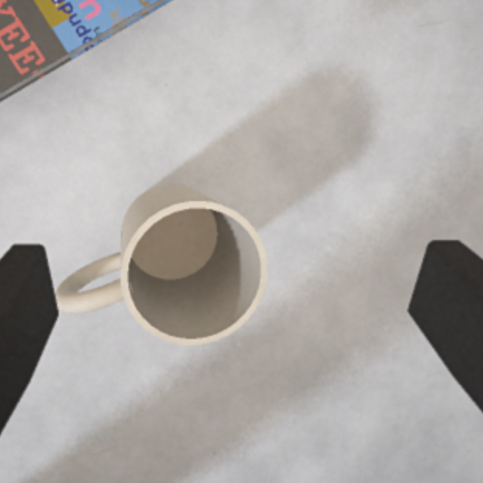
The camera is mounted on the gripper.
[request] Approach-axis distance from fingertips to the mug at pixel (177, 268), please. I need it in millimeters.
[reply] Roughly 142 millimeters ahead of the tips.
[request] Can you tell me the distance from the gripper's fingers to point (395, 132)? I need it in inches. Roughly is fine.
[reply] 9 inches, roughly.
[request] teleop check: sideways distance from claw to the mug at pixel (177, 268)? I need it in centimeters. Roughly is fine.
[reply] Something like 2 centimeters left.
